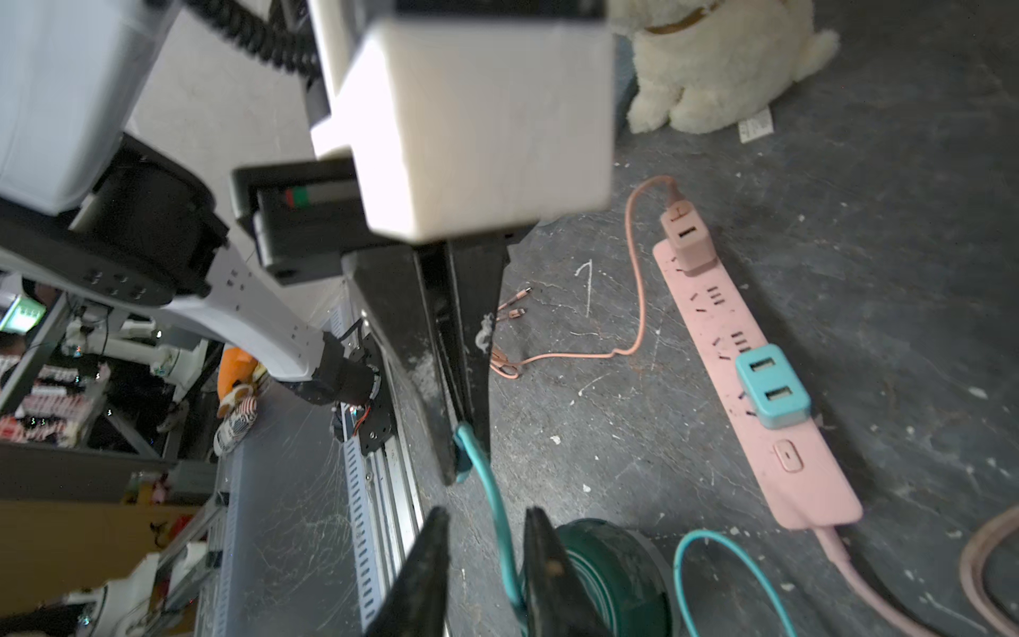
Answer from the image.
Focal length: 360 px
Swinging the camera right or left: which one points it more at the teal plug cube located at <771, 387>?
Right.

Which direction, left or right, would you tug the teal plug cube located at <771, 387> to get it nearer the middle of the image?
Left.

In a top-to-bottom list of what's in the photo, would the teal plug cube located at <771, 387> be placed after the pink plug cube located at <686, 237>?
Yes.

